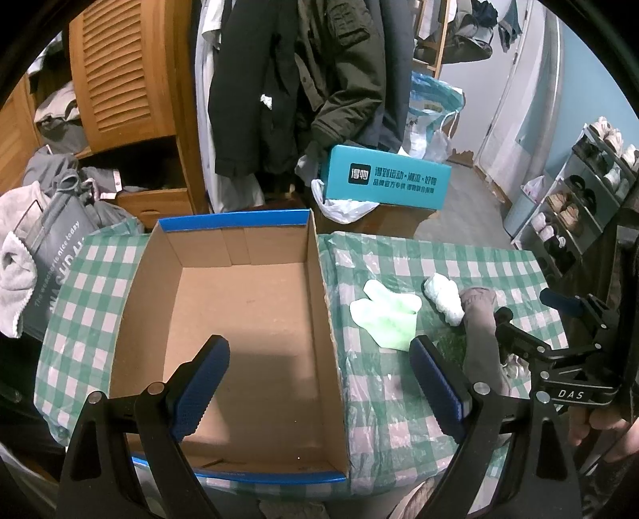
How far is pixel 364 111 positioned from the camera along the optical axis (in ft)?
1.50

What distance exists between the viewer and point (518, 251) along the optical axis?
1.548ft

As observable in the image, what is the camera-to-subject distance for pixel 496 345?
28.5 cm

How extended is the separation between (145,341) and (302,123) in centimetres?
62.5

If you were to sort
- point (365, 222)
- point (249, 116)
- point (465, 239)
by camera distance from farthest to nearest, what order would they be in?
point (465, 239) > point (365, 222) > point (249, 116)

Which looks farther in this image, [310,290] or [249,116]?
[249,116]

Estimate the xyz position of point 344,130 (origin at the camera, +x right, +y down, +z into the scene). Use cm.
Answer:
(5.9, -31.0, 48.1)

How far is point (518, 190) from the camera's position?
1.23 meters

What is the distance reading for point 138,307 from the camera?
9.31 inches

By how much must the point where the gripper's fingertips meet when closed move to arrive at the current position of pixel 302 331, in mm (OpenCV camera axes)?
(-22, 53, 203)

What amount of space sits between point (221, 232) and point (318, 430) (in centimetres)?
29.3

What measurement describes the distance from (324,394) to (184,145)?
0.76m

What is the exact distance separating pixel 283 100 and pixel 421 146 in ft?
1.24

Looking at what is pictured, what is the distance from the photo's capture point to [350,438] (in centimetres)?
24.2

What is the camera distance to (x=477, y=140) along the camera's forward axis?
1.41 meters

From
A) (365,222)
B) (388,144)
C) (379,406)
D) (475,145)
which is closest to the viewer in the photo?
(379,406)

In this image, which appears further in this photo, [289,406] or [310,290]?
[310,290]

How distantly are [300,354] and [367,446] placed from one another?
0.15 m

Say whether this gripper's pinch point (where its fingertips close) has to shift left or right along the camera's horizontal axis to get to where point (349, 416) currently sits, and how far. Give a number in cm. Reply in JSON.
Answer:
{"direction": "right", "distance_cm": 3.8}

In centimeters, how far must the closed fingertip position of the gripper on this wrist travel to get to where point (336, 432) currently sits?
13.1

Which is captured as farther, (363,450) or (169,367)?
(169,367)

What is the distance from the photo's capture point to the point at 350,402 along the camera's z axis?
0.882 feet

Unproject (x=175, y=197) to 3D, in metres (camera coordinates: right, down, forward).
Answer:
(-0.499, -0.251, 0.727)

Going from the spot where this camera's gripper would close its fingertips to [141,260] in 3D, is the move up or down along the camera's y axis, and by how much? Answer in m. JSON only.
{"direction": "up", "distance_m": 0.046}

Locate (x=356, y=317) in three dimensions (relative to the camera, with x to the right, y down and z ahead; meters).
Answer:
(0.055, 0.069, 0.341)

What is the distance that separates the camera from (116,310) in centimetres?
31.4

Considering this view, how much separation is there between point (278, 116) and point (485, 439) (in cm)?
63.4
